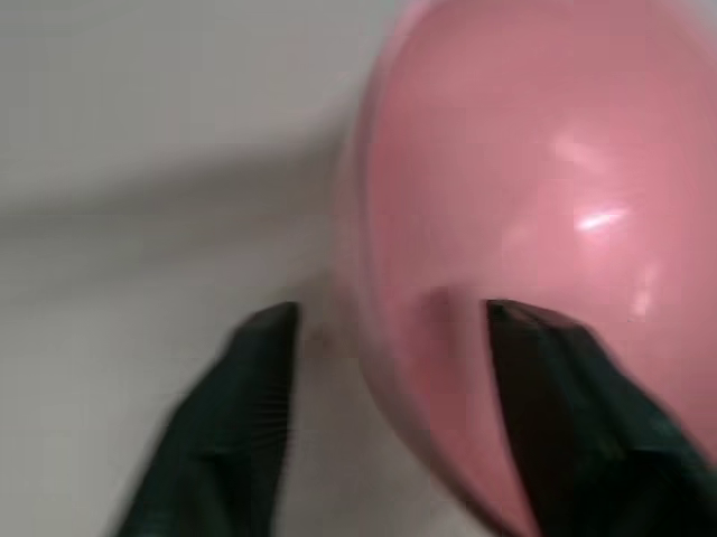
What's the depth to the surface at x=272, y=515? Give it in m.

0.076 m

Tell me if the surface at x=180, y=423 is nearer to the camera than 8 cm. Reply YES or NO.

YES

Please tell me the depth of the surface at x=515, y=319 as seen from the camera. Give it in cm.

8.6 cm

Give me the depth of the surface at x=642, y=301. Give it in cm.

14.1 cm

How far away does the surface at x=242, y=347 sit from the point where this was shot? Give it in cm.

7.6 cm

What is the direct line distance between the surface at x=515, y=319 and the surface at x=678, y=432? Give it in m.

0.031 m

